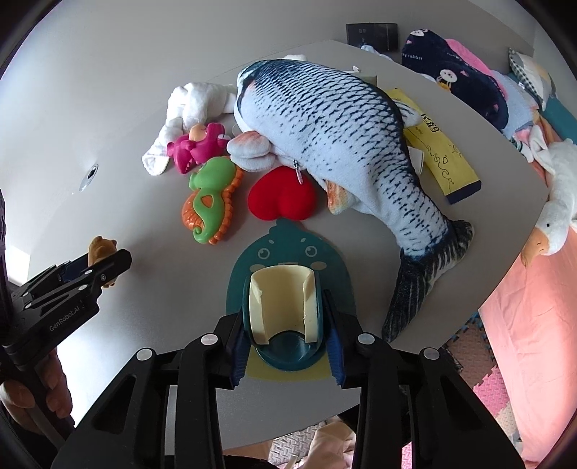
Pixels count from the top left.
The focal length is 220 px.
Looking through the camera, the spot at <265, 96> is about 12.8 cm away.
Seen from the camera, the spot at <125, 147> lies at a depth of 28.8 cm.
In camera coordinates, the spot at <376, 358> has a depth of 6.4 cm.
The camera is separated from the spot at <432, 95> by 19.7 cm.
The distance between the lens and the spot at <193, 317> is 14.7 cm.
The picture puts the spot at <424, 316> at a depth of 11.7 cm.
